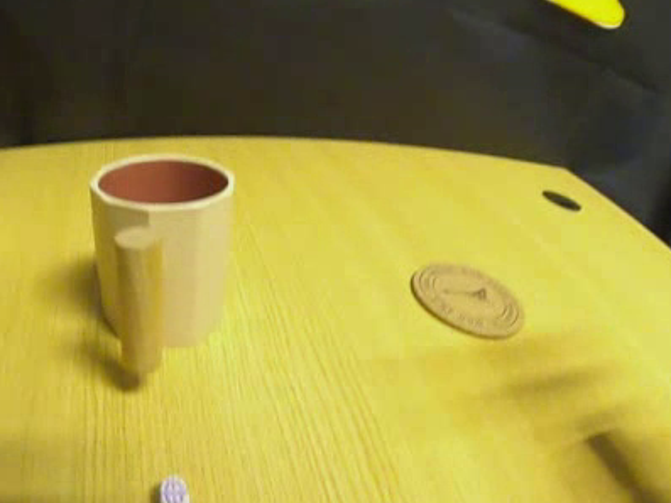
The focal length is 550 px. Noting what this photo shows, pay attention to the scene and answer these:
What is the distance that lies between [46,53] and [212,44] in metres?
0.166

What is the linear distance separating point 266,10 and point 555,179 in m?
0.467

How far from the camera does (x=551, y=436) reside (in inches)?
11.53

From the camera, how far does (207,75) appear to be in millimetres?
547

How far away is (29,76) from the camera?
1.566 ft

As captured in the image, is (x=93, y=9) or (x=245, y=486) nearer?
(x=245, y=486)

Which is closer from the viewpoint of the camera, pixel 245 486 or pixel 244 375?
pixel 245 486

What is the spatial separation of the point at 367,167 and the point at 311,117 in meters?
0.092

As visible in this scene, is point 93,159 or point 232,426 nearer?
point 232,426

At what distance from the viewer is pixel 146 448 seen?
22.5cm

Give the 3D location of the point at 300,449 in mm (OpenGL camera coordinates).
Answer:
(-14, -108, -246)

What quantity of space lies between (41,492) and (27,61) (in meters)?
0.481

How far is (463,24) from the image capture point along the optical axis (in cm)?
57.4

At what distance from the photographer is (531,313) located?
1.344 feet

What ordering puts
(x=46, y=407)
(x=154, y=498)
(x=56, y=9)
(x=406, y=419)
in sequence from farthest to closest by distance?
(x=56, y=9) > (x=406, y=419) > (x=46, y=407) > (x=154, y=498)

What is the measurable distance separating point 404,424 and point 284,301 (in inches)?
4.96

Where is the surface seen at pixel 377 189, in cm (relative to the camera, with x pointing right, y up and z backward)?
(4.6, 7.2, -55.7)

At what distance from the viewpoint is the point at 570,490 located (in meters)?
0.257

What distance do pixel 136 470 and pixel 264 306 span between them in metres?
0.159

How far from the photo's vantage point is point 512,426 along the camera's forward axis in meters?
0.293

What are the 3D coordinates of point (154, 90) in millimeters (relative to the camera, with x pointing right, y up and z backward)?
(-175, 204, -539)

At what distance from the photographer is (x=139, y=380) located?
266 millimetres

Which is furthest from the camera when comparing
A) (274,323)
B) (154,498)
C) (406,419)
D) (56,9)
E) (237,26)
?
(237,26)
